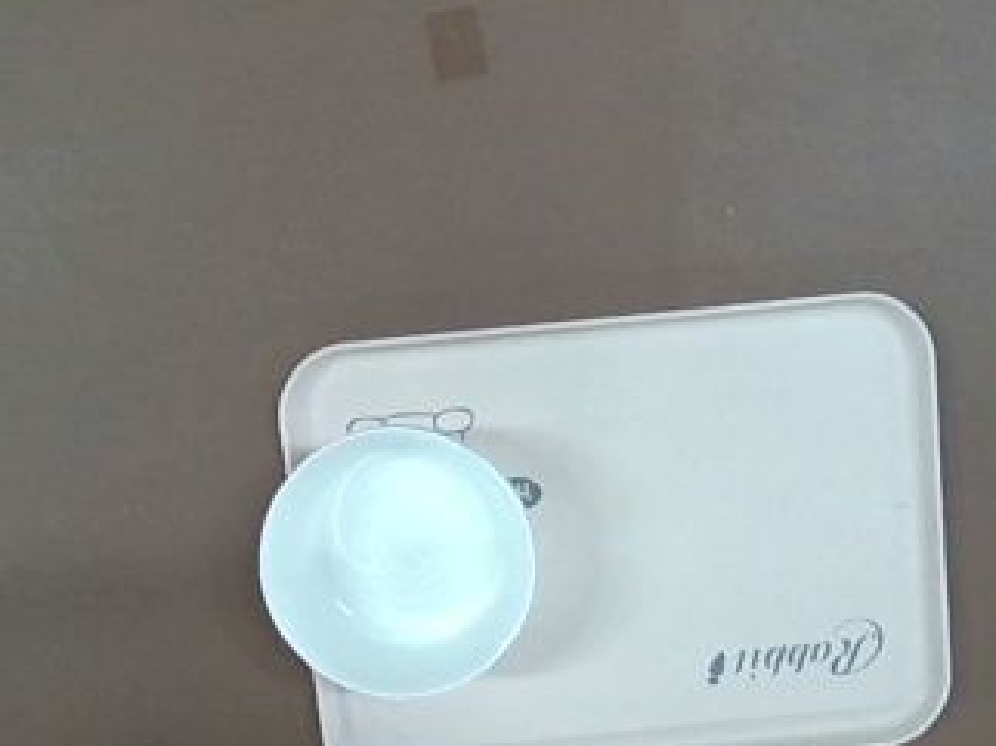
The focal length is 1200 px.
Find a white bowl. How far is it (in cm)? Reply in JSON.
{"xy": [397, 533], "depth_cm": 55.7}
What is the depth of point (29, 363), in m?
0.558
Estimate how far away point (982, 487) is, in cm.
57.5
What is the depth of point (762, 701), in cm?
58.8
